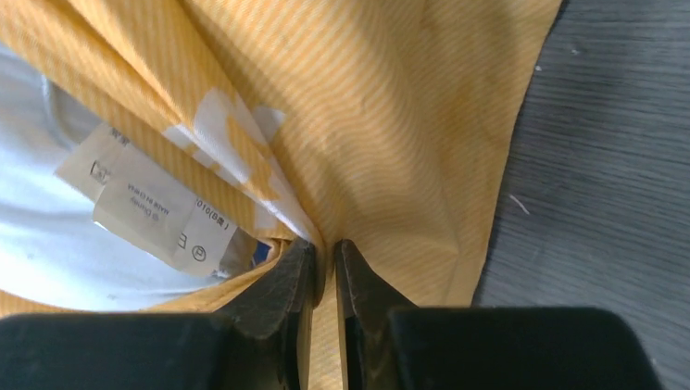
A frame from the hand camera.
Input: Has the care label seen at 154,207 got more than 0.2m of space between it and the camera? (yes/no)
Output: no
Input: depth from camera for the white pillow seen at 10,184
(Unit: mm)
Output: 147mm
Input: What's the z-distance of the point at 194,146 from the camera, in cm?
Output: 12.9cm
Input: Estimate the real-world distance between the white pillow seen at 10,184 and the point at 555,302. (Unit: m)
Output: 0.217m
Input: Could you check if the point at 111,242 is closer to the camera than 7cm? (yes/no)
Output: no
